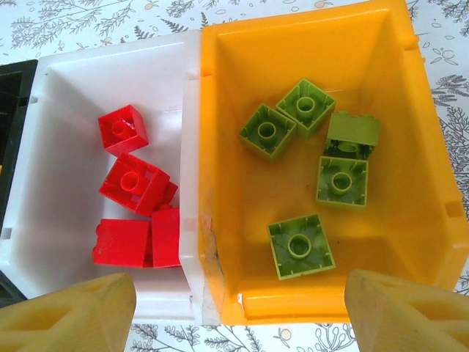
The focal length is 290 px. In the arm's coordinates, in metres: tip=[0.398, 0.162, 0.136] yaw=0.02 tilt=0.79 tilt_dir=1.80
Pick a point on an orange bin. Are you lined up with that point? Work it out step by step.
Orange bin: at (418, 132)
Going straight down, the gripper lands at: (267, 279)
Gap right in the image ≈ 0.081 m
Gap up in the image ≈ 0.067 m
Image right, in the arm's axes = (cos(yaw), sin(yaw)) = (cos(0.02), sin(0.02)) = (1.000, 0.020)
Image up, in the arm's axes = (-sin(yaw), cos(yaw)) = (-0.020, 1.000)
Move = gap right · image right + gap up · image up = 0.081 · (1.000, 0.020) + 0.067 · (-0.020, 1.000) = (0.080, 0.069) m
New position = tip + move = (0.398, 0.162) + (0.080, 0.069) = (0.478, 0.231) m
Distance to move = √(0.080² + 0.069²) = 0.106 m
Lined up (within 0.02 m)? 0.106 ≥ 0.02, so no
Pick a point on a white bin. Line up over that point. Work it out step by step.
White bin: at (73, 81)
Going straight down, the gripper lands at: (267, 279)
Gap right in the image ≈ -0.134 m
Gap up in the image ≈ 0.139 m
Image right, in the arm's axes = (cos(yaw), sin(yaw)) = (cos(0.02), sin(0.02)) = (1.000, 0.020)
Image up, in the arm's axes = (-sin(yaw), cos(yaw)) = (-0.020, 1.000)
Move = gap right · image right + gap up · image up = -0.134 · (1.000, 0.020) + 0.139 · (-0.020, 1.000) = (-0.137, 0.136) m
New position = tip + move = (0.398, 0.162) + (-0.137, 0.136) = (0.261, 0.298) m
Distance to move = √((-0.137)² + 0.136²) = 0.193 m
Lined up to begin with (within 0.02 m)? 0.193 ≥ 0.02, so no
